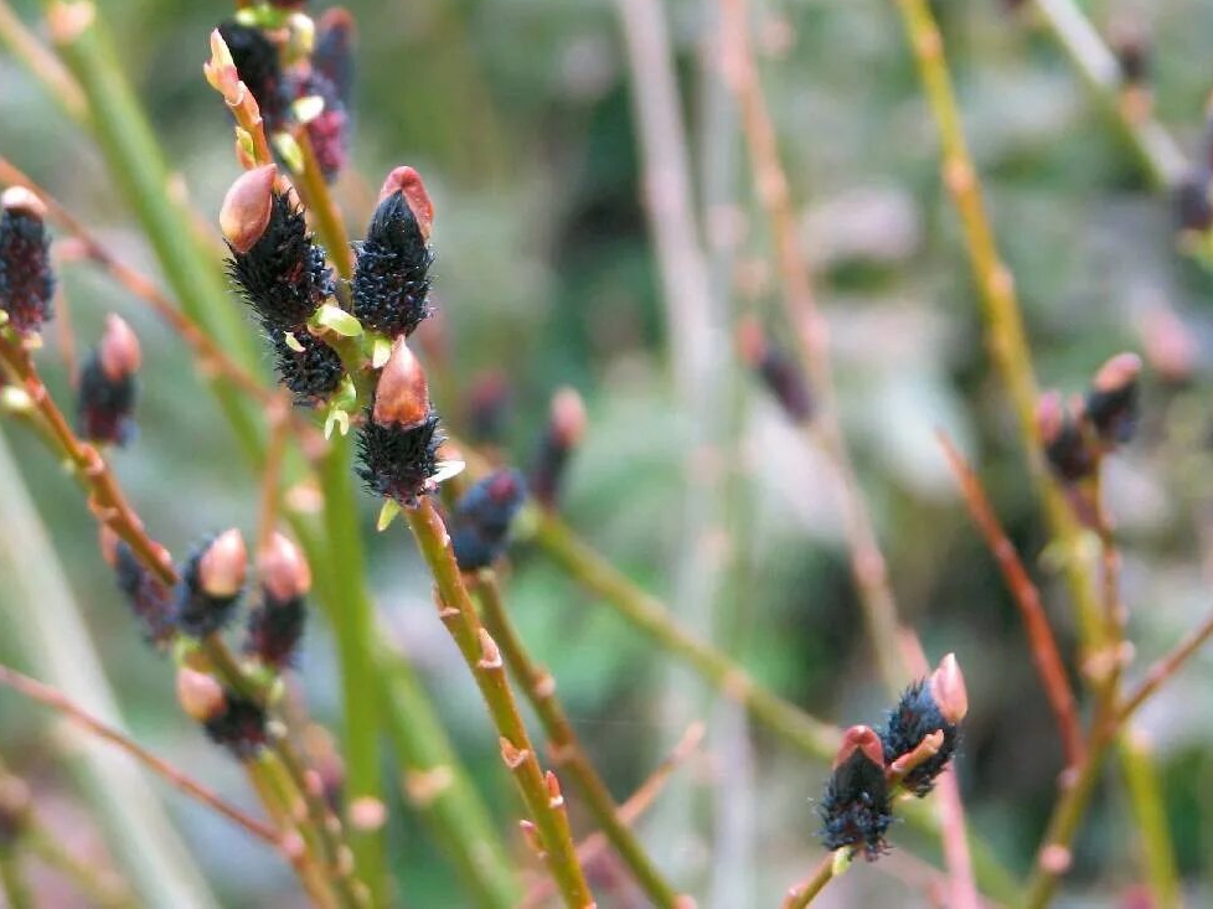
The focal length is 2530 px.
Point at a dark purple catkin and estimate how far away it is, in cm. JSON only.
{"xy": [395, 258], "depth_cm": 25.5}
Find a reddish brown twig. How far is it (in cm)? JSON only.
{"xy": [1023, 602], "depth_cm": 35.3}
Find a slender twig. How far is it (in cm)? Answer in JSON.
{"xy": [773, 176], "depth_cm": 47.4}
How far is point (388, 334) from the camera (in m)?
0.26
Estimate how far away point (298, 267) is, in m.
0.25
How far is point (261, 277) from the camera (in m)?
0.25
